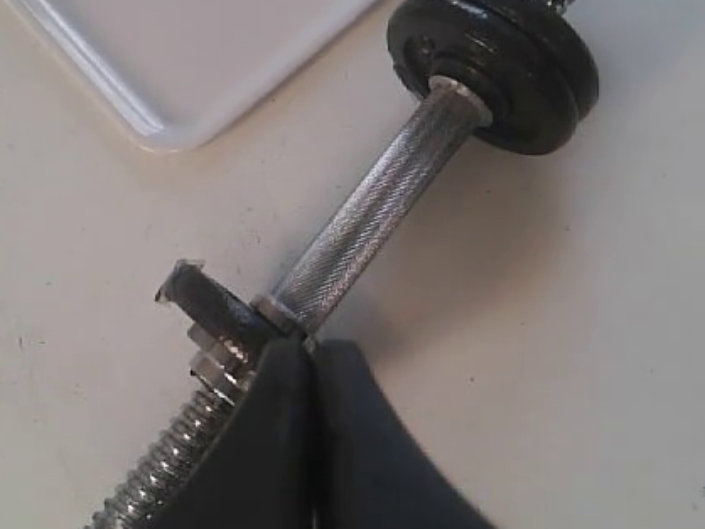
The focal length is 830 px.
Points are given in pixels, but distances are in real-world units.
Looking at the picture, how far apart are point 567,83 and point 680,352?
12.9 centimetres

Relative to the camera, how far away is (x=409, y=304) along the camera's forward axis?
381mm

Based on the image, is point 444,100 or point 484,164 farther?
point 484,164

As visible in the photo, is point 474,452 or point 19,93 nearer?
point 474,452

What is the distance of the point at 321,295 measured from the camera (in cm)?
32.5

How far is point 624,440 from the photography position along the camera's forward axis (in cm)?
36.1

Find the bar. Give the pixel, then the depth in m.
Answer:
(368, 216), 0.333 m

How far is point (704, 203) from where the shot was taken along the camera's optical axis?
38.6cm

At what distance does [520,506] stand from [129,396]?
0.173m

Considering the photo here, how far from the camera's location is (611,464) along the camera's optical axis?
0.359 meters

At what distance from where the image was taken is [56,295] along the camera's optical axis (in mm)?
389

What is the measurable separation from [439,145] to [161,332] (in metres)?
0.153

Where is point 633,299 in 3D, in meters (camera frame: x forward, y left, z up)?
(0.376, -0.122, -0.014)

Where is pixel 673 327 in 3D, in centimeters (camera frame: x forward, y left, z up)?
(37.2, -13.7, -2.6)

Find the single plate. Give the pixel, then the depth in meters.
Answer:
[204, 302], 0.303 meters

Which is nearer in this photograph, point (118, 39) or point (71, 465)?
point (71, 465)

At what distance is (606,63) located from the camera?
40.6cm

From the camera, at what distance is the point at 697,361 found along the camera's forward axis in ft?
1.207

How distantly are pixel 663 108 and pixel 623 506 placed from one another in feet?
0.588
